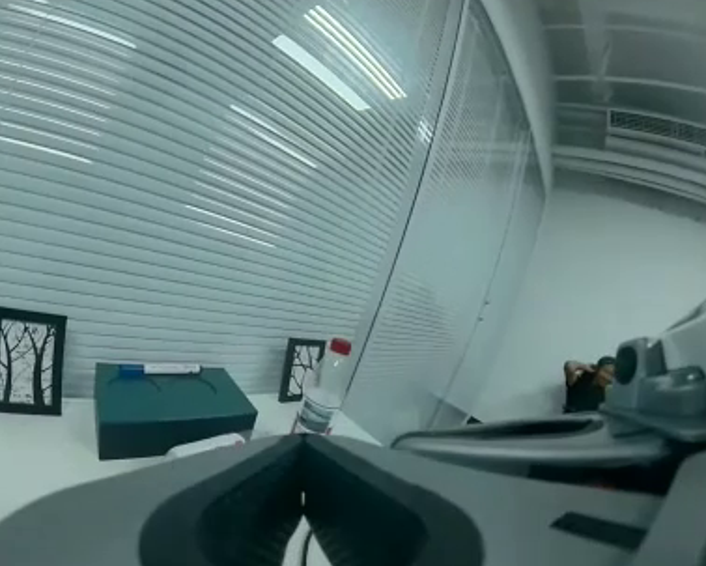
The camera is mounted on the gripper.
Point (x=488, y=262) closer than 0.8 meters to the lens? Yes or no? No
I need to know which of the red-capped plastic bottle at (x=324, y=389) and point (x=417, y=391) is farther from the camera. Point (x=417, y=391)
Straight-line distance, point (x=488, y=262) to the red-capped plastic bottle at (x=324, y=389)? Roughly 145.8 centimeters
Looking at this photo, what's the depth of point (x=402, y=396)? Roughly 120.9 centimeters
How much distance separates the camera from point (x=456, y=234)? Roughly 116.5 centimeters
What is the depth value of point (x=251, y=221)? Roughly 50.3 centimeters
